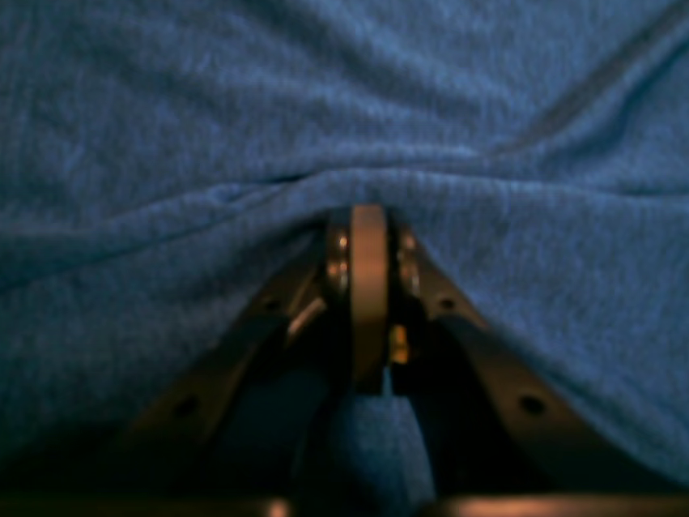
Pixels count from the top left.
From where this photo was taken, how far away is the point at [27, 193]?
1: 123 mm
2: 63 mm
1
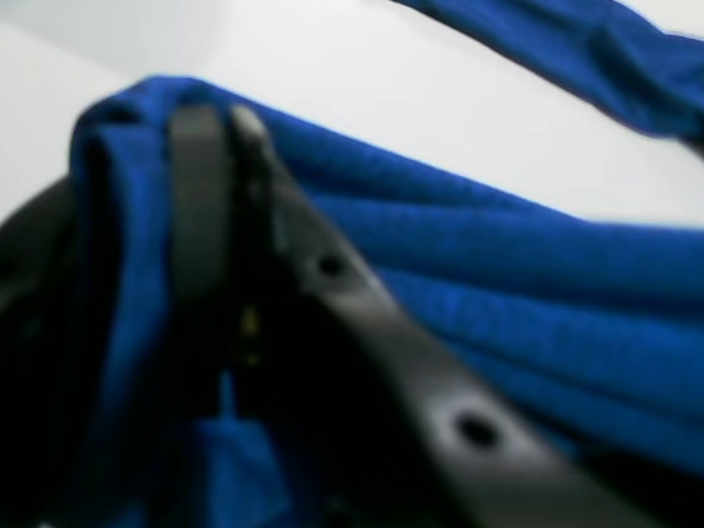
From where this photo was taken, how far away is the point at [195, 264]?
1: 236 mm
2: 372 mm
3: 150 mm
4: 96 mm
4
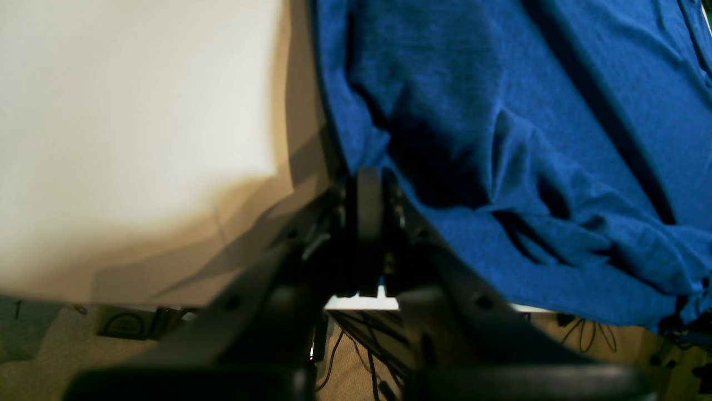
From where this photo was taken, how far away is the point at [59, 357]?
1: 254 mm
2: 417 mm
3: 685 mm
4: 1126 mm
3
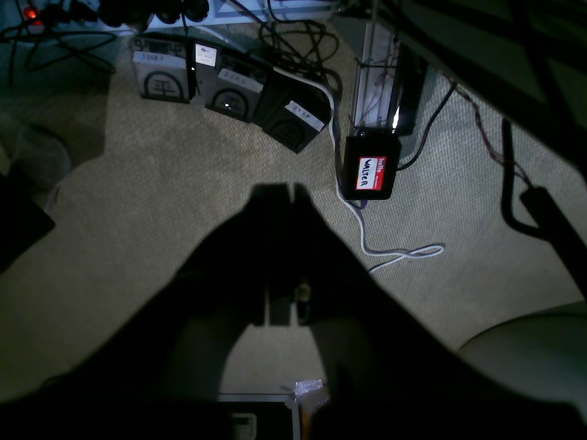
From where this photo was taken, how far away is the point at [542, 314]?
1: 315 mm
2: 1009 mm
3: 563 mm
2
